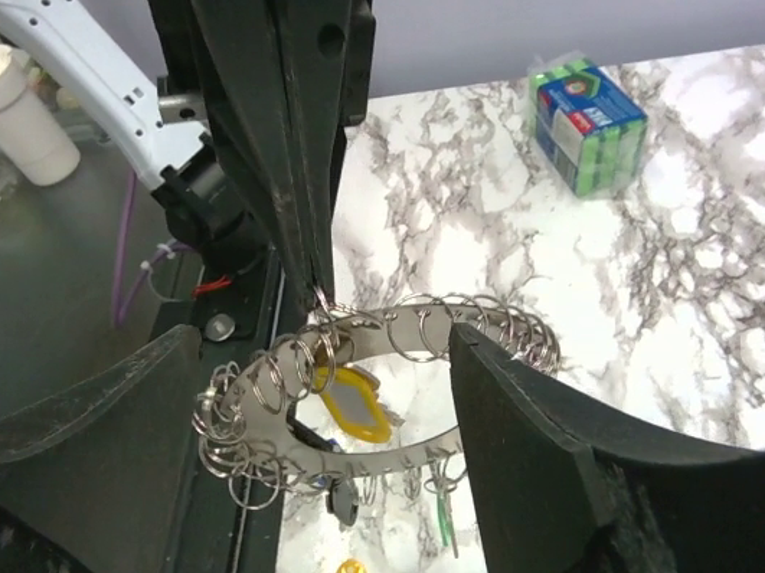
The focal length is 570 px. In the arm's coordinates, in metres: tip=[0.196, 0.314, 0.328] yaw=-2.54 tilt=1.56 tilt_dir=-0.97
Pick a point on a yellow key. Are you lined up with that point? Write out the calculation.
Yellow key: pixel (356, 572)
Going straight down, the gripper lands at: (373, 456)
Error right in the image ≈ -0.047 m
Error up in the image ≈ 0.003 m
Image right, in the arm's axes = (cos(yaw), sin(yaw)) = (cos(-2.54), sin(-2.54)) = (-0.824, -0.566)
Image up, in the arm's axes = (-sin(yaw), cos(yaw)) = (0.566, -0.824)
Move = error right * image right + error up * image up = -0.047 * (-0.824, -0.566) + 0.003 * (0.566, -0.824) = (0.040, 0.024) m
Goal = tip + move = (0.196, 0.314) + (0.040, 0.024) = (0.236, 0.338) m
Length of the move = sqrt(0.040^2 + 0.024^2) = 0.047 m
Lined up (within 0.02 m)? 0.047 >= 0.02, so no
